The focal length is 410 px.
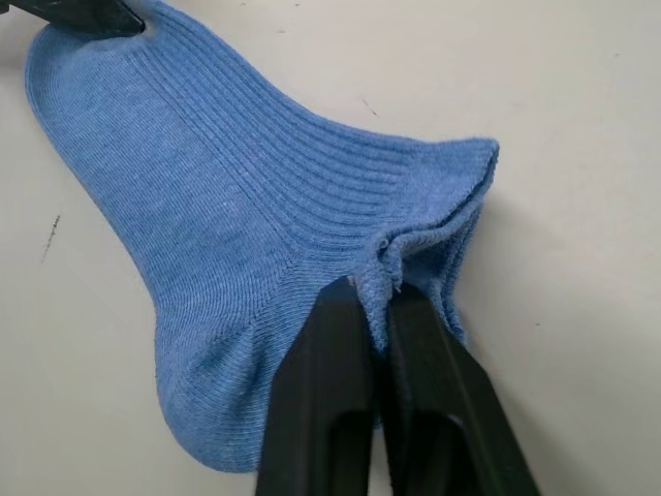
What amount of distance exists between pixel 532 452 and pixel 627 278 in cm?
5.1

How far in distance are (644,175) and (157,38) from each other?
0.190m

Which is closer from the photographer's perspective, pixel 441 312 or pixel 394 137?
pixel 441 312

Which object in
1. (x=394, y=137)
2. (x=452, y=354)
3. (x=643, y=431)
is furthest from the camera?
(x=394, y=137)

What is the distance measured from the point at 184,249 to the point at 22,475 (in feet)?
0.256

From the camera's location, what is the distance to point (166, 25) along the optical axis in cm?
17.4

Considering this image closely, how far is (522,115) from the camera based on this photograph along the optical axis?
128 millimetres

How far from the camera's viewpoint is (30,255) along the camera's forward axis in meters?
0.148

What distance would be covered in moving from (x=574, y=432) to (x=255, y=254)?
9.2 centimetres

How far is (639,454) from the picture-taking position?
87mm

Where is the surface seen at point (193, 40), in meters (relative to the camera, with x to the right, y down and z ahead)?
(-0.057, -0.087, 0.168)

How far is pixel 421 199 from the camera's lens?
106mm

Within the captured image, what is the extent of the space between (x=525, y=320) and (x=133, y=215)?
0.127 metres

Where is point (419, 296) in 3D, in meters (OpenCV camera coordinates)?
(0.017, 0.009, 0.078)

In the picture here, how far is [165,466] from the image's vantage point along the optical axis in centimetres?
9.9

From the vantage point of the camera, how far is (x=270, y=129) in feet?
0.462

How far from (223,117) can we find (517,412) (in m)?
0.133

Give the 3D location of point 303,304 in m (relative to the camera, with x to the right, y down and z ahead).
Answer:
(-0.007, 0.015, 0.107)

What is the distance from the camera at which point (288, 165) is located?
0.431 feet

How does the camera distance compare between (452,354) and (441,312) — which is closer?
(452,354)

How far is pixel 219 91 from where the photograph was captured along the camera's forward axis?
155 millimetres

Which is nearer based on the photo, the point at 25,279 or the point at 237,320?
the point at 237,320

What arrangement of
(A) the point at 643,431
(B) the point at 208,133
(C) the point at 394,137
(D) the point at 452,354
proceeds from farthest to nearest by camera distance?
1. (B) the point at 208,133
2. (C) the point at 394,137
3. (A) the point at 643,431
4. (D) the point at 452,354
